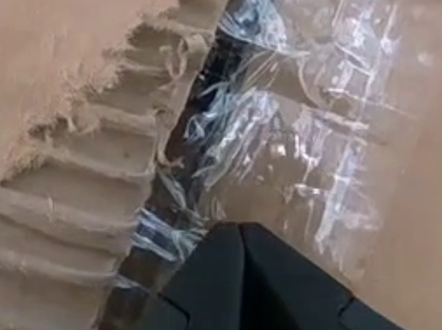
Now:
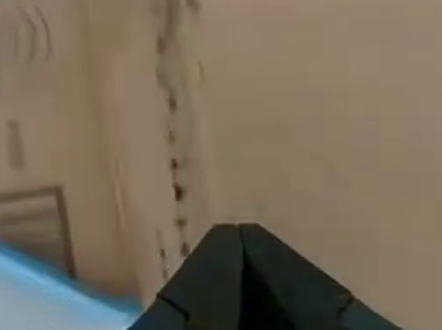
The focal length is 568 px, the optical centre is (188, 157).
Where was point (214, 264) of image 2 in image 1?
on the gripper
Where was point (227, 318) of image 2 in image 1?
on the gripper
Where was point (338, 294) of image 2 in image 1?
on the gripper
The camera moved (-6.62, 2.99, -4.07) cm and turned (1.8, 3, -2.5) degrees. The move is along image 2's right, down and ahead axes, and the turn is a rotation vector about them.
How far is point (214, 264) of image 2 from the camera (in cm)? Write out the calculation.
Match in image 1: it moves with the camera, so can't triangulate
Depth ≈ 8.6 cm
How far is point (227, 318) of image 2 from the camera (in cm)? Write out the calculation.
Match in image 1: it moves with the camera, so can't triangulate
Depth ≈ 6.9 cm
